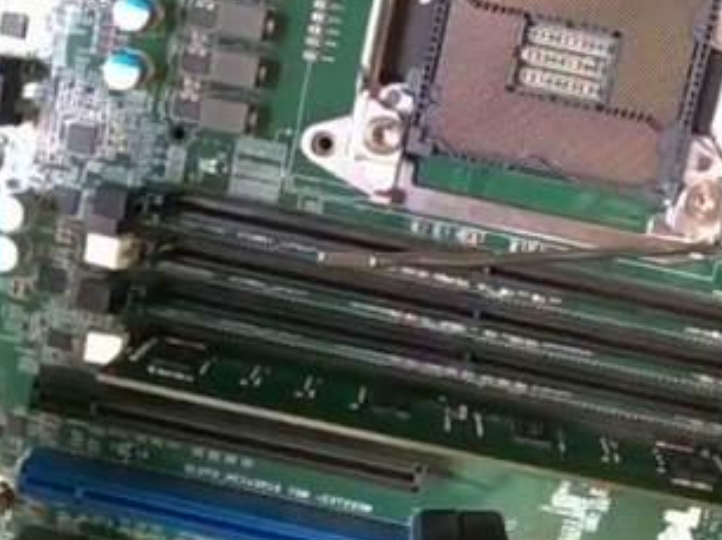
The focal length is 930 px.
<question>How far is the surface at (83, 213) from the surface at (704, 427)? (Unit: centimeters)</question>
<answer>~14.8 cm</answer>
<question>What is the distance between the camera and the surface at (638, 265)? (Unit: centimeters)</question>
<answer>~20.5 cm</answer>
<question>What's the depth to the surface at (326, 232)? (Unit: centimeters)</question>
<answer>~20.6 cm</answer>
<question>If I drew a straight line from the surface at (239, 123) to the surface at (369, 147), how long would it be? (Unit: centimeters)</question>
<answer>~2.9 cm</answer>
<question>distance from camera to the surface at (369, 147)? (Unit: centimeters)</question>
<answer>~19.8 cm</answer>
